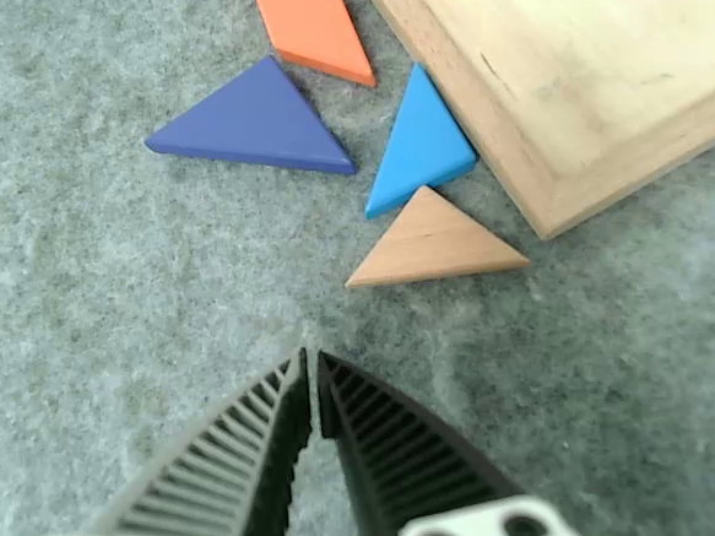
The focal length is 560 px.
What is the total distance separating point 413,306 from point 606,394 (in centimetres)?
5.1

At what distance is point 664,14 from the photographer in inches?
5.80

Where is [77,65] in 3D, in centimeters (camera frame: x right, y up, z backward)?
(-9.2, 6.6, -18.4)

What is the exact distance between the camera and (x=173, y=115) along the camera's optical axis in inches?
6.84

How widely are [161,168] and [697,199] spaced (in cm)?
14.8

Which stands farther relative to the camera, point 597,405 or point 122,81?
point 122,81

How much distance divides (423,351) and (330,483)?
0.135 ft

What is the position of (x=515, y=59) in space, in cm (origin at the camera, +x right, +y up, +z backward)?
(4.3, 5.6, -15.2)

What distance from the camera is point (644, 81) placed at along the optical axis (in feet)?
0.477

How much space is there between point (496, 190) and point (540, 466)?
0.071m

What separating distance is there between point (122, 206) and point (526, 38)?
0.126m

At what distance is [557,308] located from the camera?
5.57 inches

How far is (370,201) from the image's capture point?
0.150m

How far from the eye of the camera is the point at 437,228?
144mm

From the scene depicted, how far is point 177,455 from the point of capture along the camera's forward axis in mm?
93

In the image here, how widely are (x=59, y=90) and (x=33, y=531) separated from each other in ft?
0.441

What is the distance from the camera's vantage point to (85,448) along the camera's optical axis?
0.155 metres

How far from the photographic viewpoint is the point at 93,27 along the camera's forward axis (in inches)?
7.32

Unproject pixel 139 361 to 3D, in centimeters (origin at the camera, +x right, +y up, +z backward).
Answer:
(-6.2, -2.6, -15.7)
